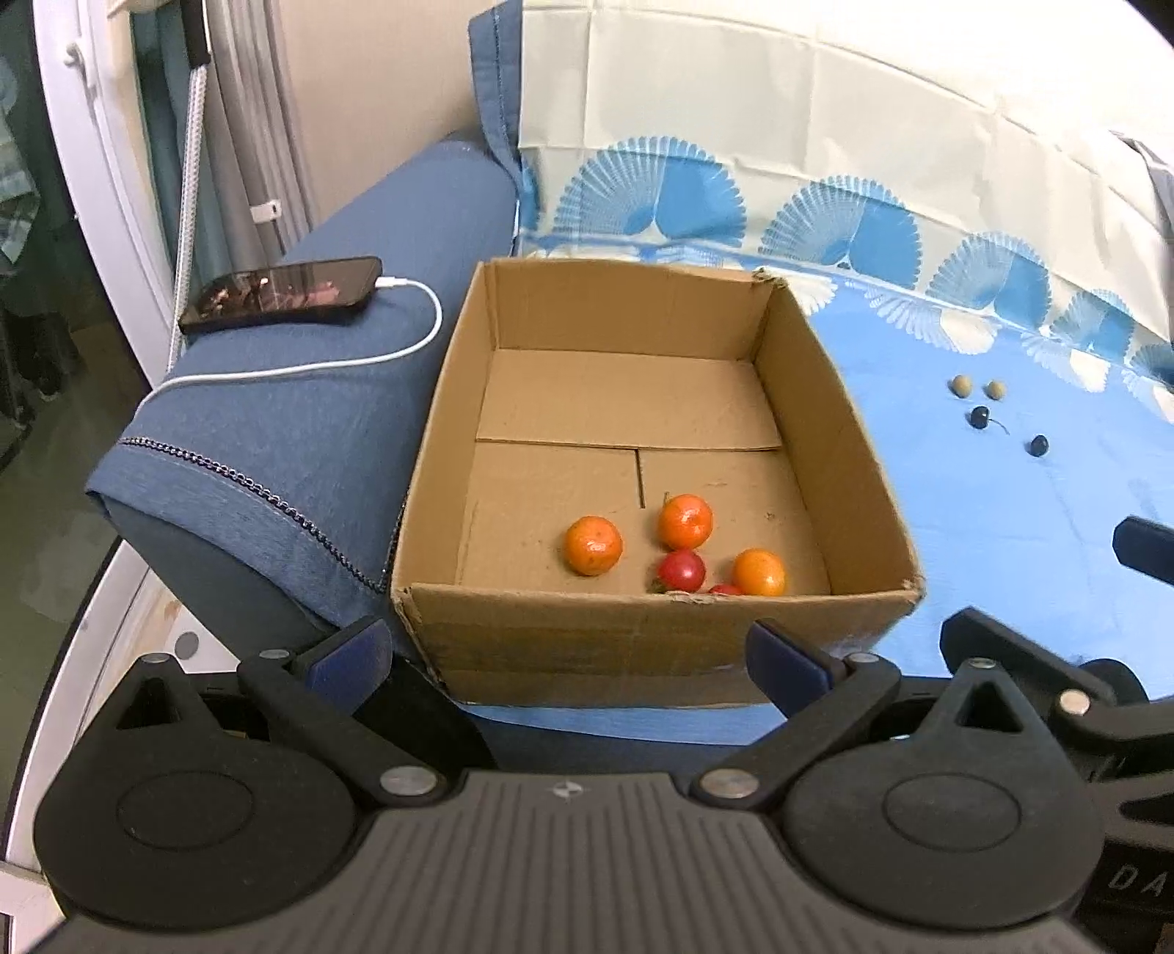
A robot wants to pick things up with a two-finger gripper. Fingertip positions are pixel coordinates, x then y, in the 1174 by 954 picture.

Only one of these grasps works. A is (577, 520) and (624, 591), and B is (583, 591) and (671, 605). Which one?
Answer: A

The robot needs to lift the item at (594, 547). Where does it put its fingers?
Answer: [[549, 551], [634, 564]]

